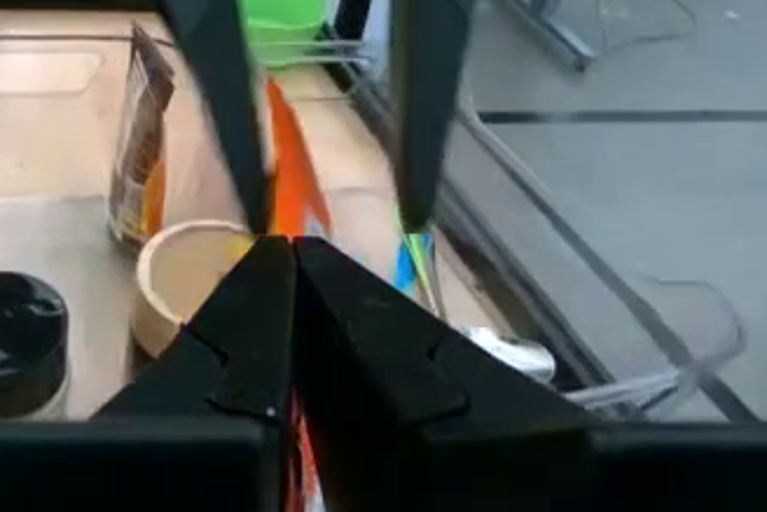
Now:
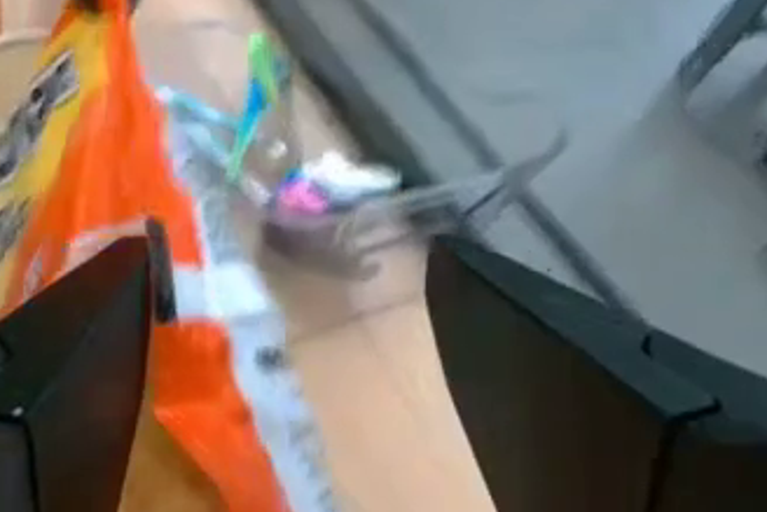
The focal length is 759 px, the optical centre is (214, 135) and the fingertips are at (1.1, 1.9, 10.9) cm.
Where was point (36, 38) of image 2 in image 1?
[210, 227]
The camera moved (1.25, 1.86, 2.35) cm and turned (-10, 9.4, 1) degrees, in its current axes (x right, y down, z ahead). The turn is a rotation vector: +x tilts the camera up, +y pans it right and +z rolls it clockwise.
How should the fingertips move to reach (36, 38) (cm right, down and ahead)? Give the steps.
Match in image 1: (210, 227)
Lens distortion: small
Corrected for the turn = (210, 227) rotated by (10, -9.4, -1) degrees = (85, 95)
Parallax in y = 95 - 38 = 57 px
Pixels from centre = 95 - 135 = -40 px
Depth = (focal length * move down - pixels from centre * move ahead) / parallax = (759 * 1.86 - (-40) * 2.35) / 57 = (1411.74 - (-94)) / 57 = 1505.74 / 57 = 26.4 cm
Right of the camera = (x - centre x) * depth / focal length = (36 - 214) * 26.4 / 759 = -6.2 cm
Down from the camera = (y - centre y) * depth / focal length = (38 - 135) * 26.4 / 759 = -3.4 cm
Offset = (right, down, depth) - fingertips = (-6.2, -3.4, 26.4) - (1.1, 1.9, 10.9) = (-7.3, -5.3, 15.5) cm
Is that point where the fingertips would close? no
